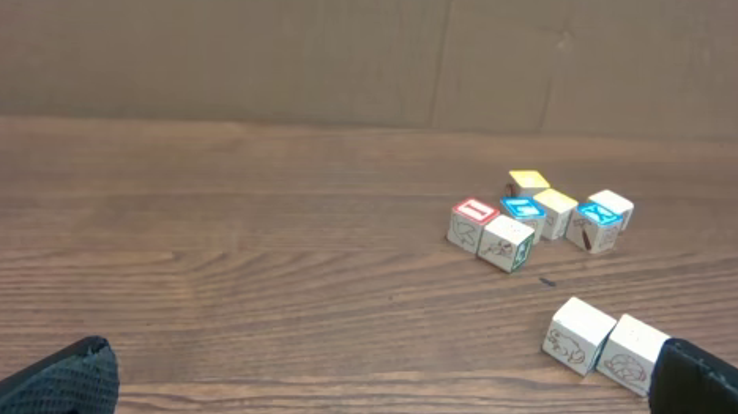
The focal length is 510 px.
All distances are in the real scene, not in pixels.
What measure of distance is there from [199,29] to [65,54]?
15.0cm

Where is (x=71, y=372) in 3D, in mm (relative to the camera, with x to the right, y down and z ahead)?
(-45, 25, 79)

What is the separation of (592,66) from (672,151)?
152mm

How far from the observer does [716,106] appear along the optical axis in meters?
0.657

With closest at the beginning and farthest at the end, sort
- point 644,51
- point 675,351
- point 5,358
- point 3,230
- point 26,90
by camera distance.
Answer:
point 675,351 < point 5,358 < point 3,230 < point 26,90 < point 644,51

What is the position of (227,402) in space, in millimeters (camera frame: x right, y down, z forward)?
(-77, 106, 284)

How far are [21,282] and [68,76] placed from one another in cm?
31.3

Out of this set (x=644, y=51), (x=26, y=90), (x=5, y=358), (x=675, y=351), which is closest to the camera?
(x=675, y=351)

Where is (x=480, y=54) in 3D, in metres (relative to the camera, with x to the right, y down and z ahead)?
(0.131, -0.180, 0.594)

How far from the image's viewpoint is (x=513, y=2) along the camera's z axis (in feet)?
1.857

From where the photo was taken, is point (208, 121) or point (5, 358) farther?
point (208, 121)

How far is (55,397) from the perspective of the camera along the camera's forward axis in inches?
2.92

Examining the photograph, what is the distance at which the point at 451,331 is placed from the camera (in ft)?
1.131

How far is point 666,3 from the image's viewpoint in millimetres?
582

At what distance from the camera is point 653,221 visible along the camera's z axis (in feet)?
1.599

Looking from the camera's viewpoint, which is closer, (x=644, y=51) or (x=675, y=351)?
(x=675, y=351)

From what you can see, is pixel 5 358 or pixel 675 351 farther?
pixel 5 358

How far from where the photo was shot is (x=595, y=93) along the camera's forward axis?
2.077 ft

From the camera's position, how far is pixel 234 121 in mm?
603

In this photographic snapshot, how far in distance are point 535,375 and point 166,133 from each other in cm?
44.8

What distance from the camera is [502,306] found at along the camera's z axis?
0.368 meters

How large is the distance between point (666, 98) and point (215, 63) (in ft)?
1.841

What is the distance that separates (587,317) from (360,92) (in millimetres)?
380
